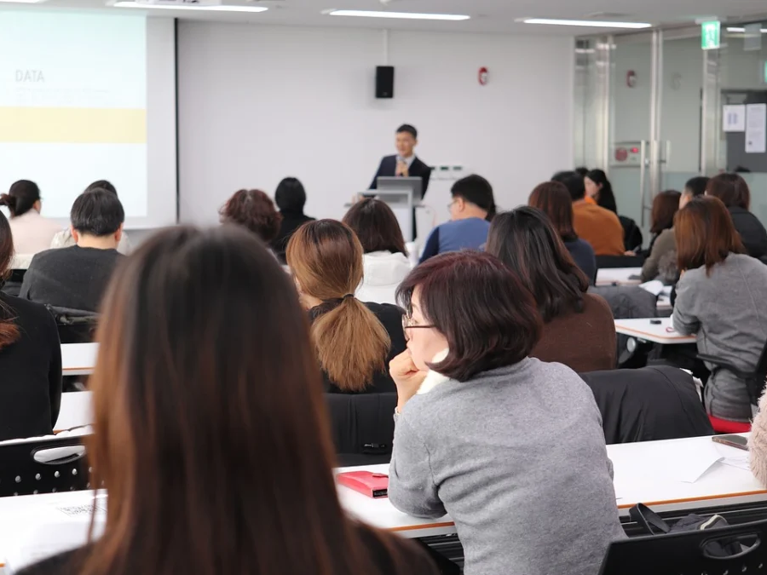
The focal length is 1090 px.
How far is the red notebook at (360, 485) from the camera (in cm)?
269.1
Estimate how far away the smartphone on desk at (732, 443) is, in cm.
314.1
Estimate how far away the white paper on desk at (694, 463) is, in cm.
291.6
